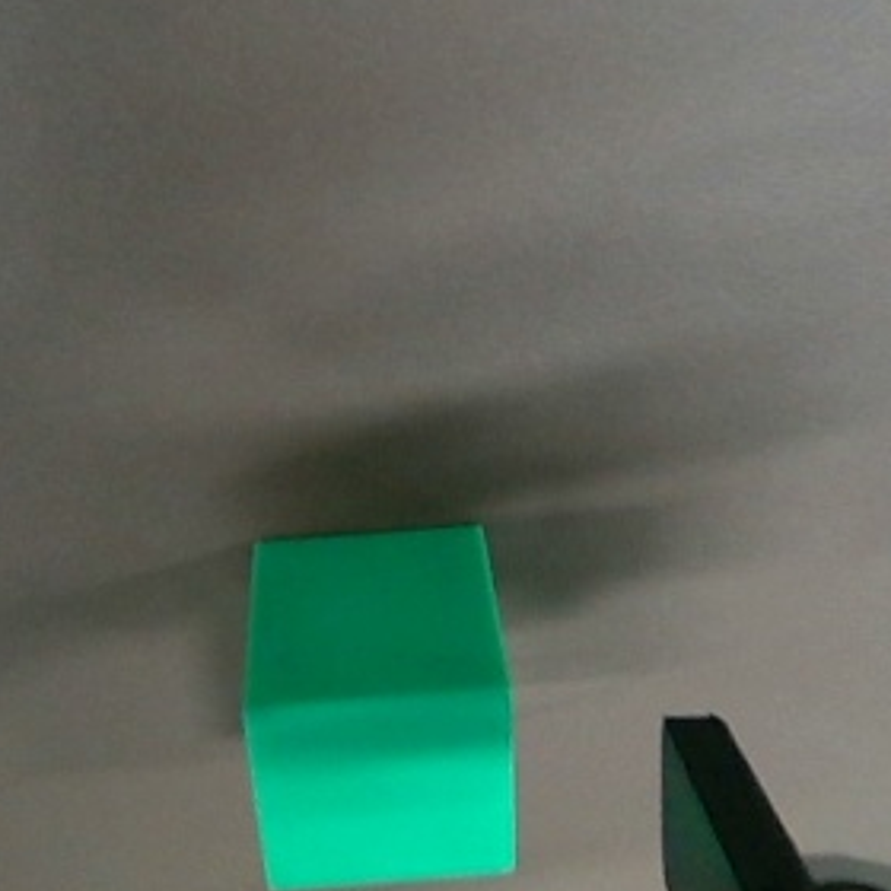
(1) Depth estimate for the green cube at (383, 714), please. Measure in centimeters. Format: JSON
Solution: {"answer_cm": 15.8}
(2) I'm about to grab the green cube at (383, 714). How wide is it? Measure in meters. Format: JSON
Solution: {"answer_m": 0.035}
